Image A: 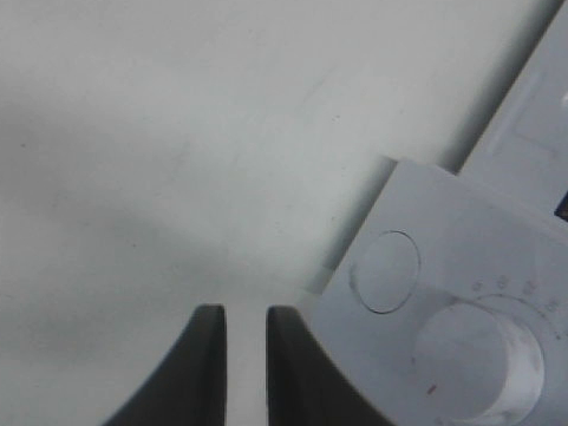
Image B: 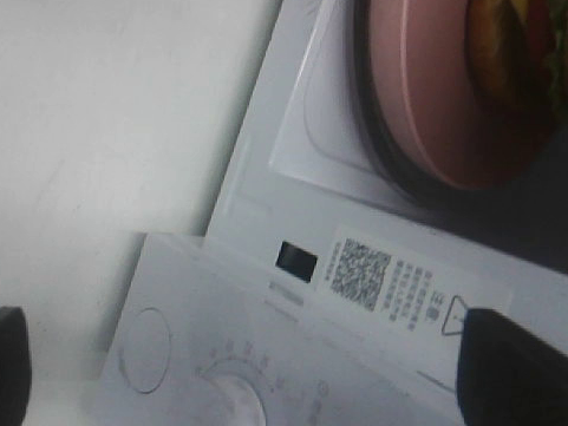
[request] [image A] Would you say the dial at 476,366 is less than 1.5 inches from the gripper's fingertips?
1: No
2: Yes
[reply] 1
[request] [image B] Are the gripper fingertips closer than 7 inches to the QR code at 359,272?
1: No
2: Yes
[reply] 2
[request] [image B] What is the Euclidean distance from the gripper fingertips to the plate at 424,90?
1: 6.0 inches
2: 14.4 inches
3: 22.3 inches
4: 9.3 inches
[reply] 4
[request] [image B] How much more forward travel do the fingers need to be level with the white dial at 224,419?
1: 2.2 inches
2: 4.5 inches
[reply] 1
